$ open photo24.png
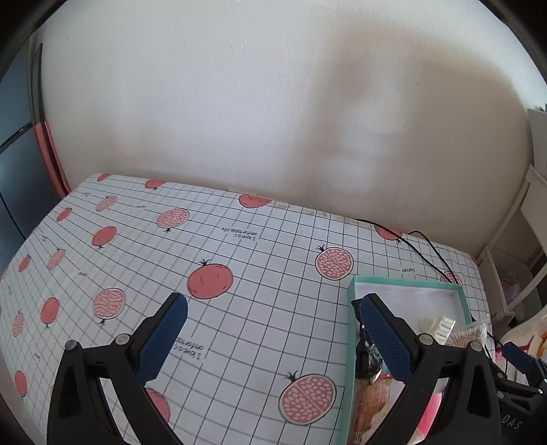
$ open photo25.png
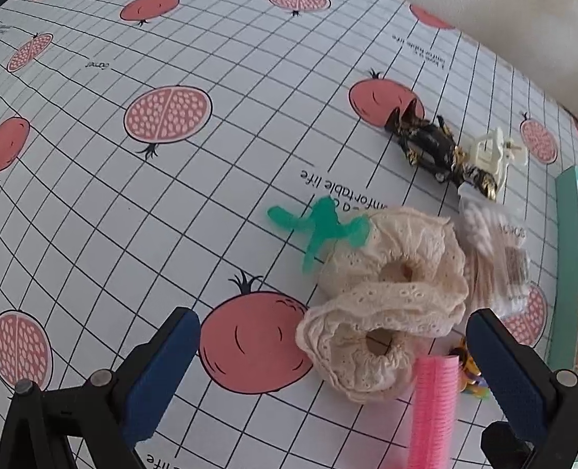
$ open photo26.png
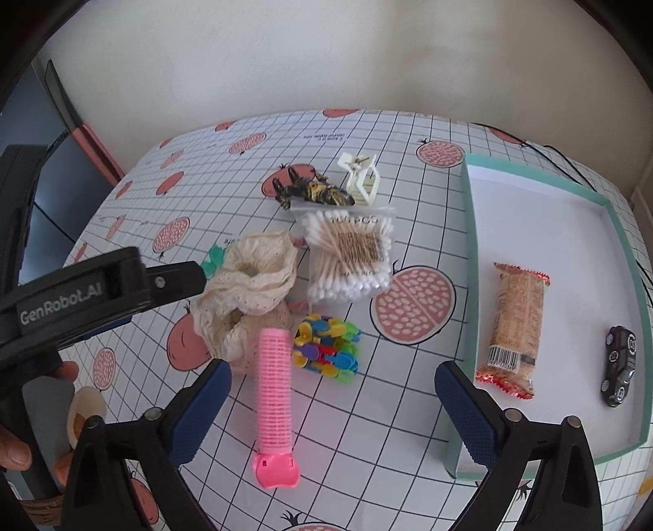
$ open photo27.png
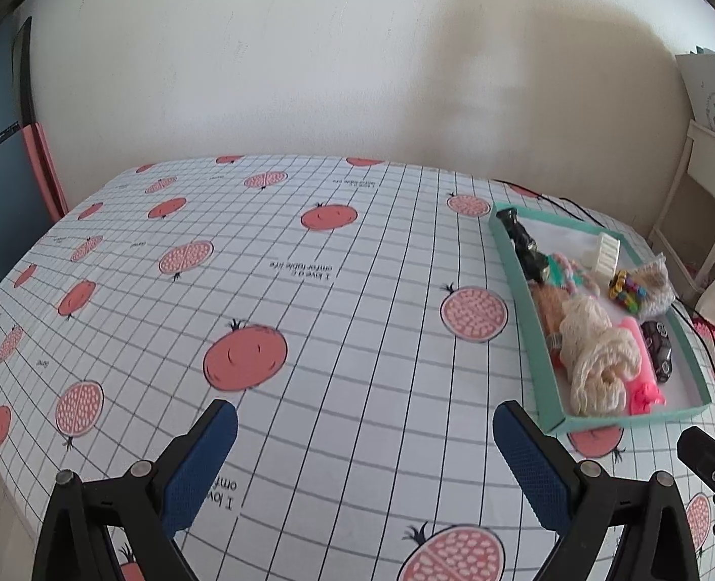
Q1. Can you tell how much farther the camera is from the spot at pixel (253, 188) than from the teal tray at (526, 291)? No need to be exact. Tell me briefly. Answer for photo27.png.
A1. The spot at pixel (253, 188) sits 19 cm further back.

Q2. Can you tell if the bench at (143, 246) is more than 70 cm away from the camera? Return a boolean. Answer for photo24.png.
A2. false

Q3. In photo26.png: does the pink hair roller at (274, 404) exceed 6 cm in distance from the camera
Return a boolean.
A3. true

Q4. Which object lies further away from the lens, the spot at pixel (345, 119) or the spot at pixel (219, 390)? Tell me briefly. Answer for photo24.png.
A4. It would be the spot at pixel (345, 119).

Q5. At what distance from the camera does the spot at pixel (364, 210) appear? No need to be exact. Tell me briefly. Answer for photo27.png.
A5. About 39 cm from the camera.

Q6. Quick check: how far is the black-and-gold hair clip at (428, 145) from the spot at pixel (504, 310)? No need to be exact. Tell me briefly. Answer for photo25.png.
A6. Just about 13 cm.

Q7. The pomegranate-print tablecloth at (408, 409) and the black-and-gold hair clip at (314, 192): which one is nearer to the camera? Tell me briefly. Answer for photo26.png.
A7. The pomegranate-print tablecloth.

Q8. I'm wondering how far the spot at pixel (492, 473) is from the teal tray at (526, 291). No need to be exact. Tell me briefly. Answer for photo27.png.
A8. ~16 cm

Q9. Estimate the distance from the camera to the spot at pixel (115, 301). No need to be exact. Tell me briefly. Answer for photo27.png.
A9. Approximately 27 cm.

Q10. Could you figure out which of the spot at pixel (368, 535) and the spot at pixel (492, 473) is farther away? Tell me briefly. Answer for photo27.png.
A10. The spot at pixel (492, 473) is further away.

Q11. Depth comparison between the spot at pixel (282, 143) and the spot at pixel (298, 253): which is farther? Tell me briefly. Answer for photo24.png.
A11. The spot at pixel (282, 143) is farther.

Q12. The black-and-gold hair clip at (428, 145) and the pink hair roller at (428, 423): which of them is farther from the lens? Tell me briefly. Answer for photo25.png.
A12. It's the black-and-gold hair clip.

